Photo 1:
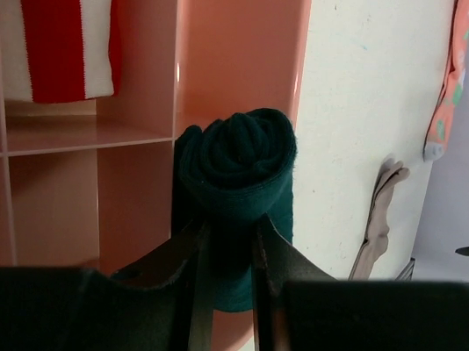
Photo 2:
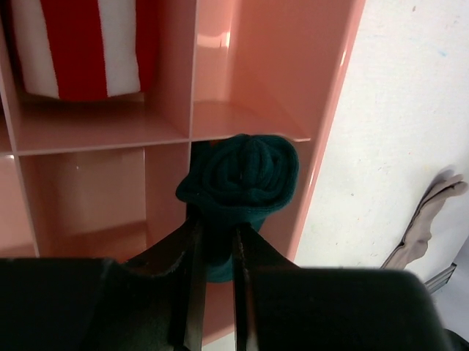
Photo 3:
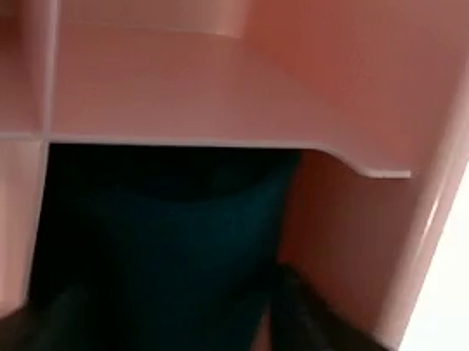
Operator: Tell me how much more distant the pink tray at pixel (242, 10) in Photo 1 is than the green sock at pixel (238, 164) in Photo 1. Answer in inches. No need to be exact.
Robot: Seen from the camera, the pink tray at pixel (242, 10) in Photo 1 lies further off than the green sock at pixel (238, 164) in Photo 1 by about 2 inches.
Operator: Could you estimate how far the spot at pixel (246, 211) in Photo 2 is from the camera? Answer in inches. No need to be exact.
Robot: The distance from the camera to the spot at pixel (246, 211) in Photo 2 is 5 inches.
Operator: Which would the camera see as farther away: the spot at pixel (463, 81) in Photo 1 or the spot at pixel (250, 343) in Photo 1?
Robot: Given the spot at pixel (463, 81) in Photo 1 and the spot at pixel (250, 343) in Photo 1, the farther one from the lens is the spot at pixel (463, 81) in Photo 1.
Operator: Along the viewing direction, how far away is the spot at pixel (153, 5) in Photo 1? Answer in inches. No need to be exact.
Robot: The distance from the camera to the spot at pixel (153, 5) in Photo 1 is 5 inches.
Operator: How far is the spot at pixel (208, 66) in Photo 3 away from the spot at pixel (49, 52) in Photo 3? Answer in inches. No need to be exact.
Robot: Going straight from the spot at pixel (208, 66) in Photo 3 to the spot at pixel (49, 52) in Photo 3 covers 2 inches.
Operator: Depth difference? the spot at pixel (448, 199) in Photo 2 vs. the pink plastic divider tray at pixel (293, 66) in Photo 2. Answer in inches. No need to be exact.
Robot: The additional distance from the camera to the spot at pixel (448, 199) in Photo 2, beyond the pink plastic divider tray at pixel (293, 66) in Photo 2, is 16 inches.
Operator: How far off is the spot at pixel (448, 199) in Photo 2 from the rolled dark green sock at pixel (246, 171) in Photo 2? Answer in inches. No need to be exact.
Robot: The Euclidean distance from the rolled dark green sock at pixel (246, 171) in Photo 2 to the spot at pixel (448, 199) in Photo 2 measures 23 inches.
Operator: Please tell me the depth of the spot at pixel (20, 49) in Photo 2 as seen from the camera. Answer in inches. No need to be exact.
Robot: The picture puts the spot at pixel (20, 49) in Photo 2 at a depth of 4 inches.
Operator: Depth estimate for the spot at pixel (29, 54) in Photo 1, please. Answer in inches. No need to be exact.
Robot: The distance from the camera to the spot at pixel (29, 54) in Photo 1 is 5 inches.
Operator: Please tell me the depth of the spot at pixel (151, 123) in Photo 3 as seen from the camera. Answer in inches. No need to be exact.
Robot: Seen from the camera, the spot at pixel (151, 123) in Photo 3 lies at a depth of 4 inches.
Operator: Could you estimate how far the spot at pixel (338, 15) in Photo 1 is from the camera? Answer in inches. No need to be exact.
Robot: The depth of the spot at pixel (338, 15) in Photo 1 is 13 inches.
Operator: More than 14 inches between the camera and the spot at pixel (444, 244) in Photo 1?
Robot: yes
